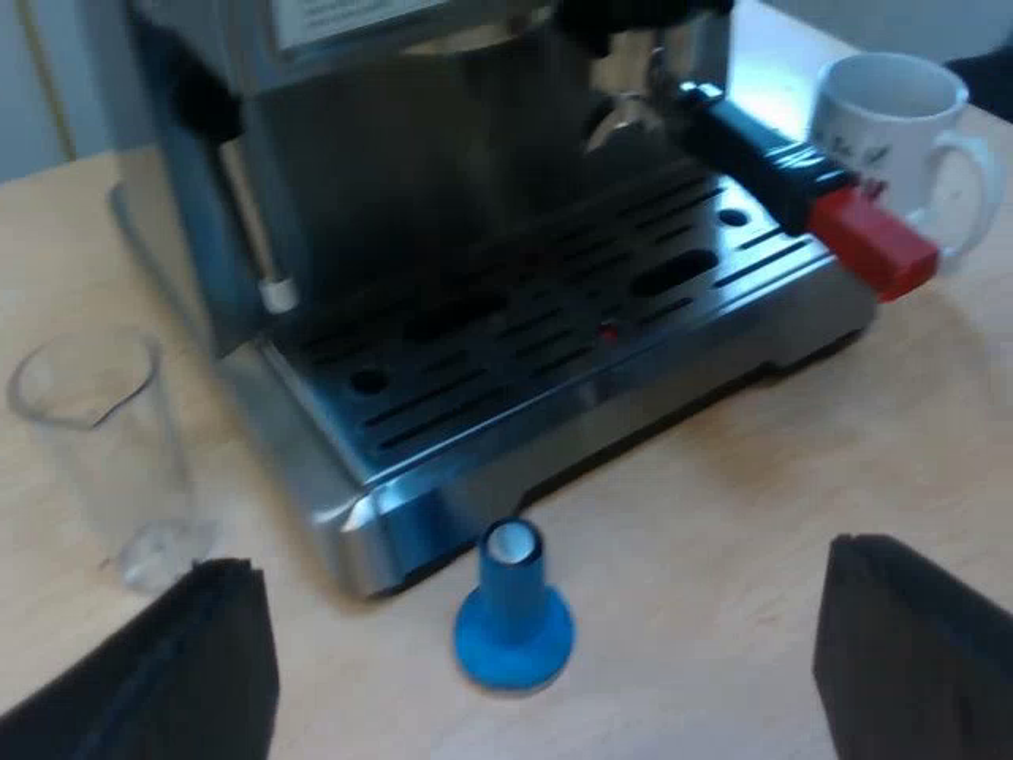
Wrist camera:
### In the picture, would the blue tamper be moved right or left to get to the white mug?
right

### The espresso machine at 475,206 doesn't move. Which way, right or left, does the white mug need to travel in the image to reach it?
left

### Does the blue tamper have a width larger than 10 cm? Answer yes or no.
no

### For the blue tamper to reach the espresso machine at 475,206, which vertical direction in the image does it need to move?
up

